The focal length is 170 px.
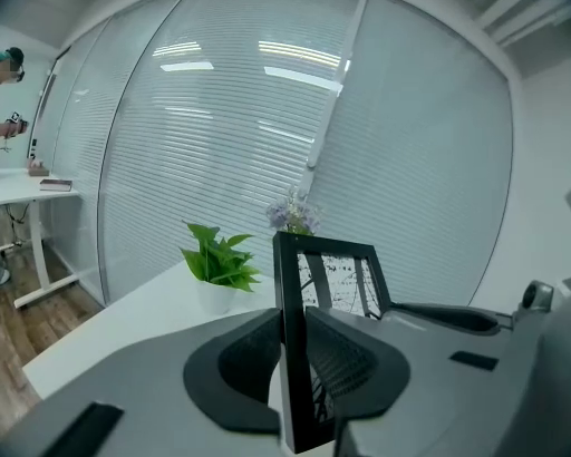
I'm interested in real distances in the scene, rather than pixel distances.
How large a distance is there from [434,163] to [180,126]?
3.373ft

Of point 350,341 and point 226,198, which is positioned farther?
point 226,198

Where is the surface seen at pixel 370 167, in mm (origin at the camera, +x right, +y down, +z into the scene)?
(302, -219, 540)

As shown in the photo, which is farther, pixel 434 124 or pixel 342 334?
pixel 434 124

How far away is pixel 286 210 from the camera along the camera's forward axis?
14.61 inches

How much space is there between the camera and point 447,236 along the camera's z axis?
21.66 inches

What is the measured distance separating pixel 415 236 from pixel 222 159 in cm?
79.8

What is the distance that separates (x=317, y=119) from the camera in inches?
20.49

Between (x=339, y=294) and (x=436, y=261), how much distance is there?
758mm

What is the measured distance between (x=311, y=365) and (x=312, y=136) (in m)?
0.605

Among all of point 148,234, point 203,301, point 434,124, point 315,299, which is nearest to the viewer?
point 315,299

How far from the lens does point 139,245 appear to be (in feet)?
2.191

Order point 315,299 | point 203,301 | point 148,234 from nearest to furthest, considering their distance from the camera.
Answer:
point 315,299 < point 203,301 < point 148,234

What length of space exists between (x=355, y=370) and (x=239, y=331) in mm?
58

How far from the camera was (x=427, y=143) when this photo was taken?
1.632ft

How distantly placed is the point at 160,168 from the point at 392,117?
3.085ft

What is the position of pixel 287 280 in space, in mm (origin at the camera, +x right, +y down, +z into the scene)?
(1, 39, 124)

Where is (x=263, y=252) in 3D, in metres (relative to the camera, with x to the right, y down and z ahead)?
(-0.080, 0.088, 0.612)

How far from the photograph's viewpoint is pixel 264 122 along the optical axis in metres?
0.537

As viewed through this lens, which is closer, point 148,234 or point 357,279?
point 357,279

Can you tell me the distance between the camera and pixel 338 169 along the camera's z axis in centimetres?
55.2

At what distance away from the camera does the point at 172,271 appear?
0.445 m

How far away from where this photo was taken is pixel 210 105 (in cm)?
53.9
